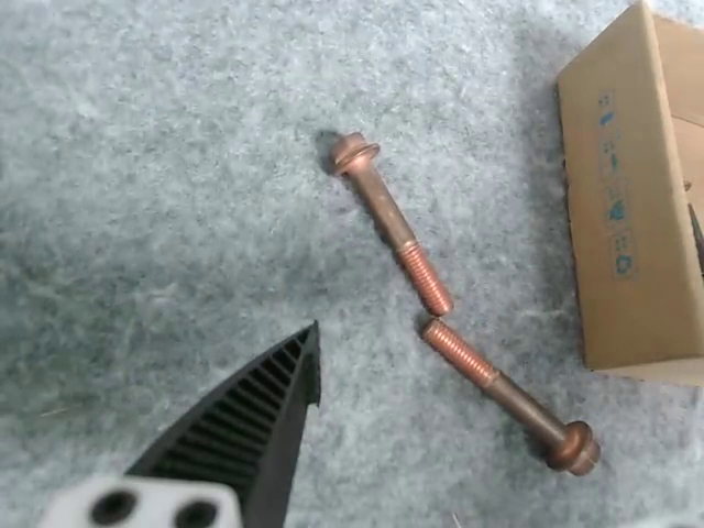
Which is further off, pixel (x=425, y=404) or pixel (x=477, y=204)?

Pixel (x=477, y=204)

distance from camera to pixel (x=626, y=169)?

Approximately 203 millimeters

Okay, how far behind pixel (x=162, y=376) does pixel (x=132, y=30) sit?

Approximately 41 millimeters

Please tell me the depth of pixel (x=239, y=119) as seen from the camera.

Approximately 196 millimeters

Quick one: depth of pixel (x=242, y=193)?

Approximately 185 millimeters

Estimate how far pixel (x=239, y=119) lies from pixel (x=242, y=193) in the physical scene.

Approximately 33 millimeters

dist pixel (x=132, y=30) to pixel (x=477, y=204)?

Approximately 157 millimeters

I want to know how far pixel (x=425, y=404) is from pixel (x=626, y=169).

Approximately 126 millimeters

